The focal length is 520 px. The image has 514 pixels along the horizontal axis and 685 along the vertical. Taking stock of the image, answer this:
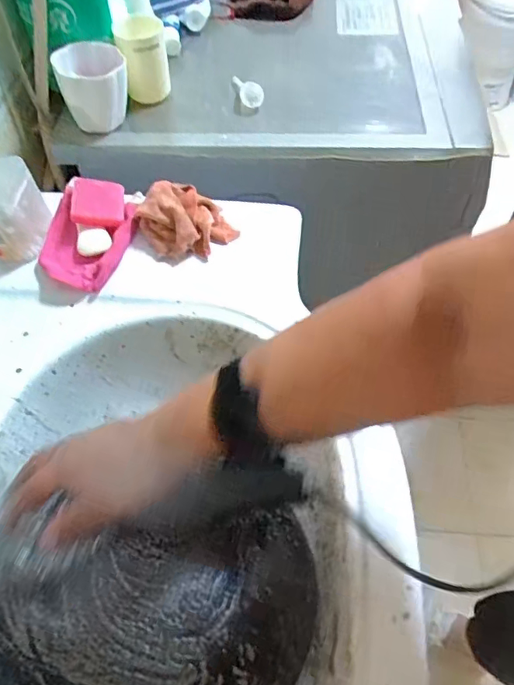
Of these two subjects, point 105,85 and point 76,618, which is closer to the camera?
point 76,618

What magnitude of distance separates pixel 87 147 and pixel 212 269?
0.276m

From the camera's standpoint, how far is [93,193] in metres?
0.610

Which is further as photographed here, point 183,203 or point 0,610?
point 183,203

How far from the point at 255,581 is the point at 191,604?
4.9 cm

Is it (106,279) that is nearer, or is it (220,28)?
(106,279)

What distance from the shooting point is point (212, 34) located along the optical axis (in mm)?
902

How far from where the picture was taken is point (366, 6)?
36.82 inches

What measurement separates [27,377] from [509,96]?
213.8 centimetres

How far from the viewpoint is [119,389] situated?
592 millimetres

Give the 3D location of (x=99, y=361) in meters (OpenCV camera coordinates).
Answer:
(-0.173, 0.021, 0.573)

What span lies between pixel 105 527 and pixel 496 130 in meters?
2.266

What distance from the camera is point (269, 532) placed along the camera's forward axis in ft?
1.318

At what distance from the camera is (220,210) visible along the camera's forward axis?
0.623 meters

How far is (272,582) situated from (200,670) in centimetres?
7.7

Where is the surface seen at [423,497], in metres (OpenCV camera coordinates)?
(0.385, 0.358, 1.204)

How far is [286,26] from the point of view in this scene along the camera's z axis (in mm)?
904

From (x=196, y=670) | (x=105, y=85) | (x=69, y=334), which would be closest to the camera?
(x=196, y=670)

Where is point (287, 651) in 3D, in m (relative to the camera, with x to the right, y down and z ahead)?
(0.022, 0.220, 0.371)

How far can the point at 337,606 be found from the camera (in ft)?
1.338

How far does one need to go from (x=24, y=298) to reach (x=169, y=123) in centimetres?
34.4

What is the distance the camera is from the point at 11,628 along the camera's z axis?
355 millimetres

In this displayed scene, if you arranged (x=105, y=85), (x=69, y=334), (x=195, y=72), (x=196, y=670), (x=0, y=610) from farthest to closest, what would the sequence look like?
(x=195, y=72) → (x=105, y=85) → (x=69, y=334) → (x=0, y=610) → (x=196, y=670)
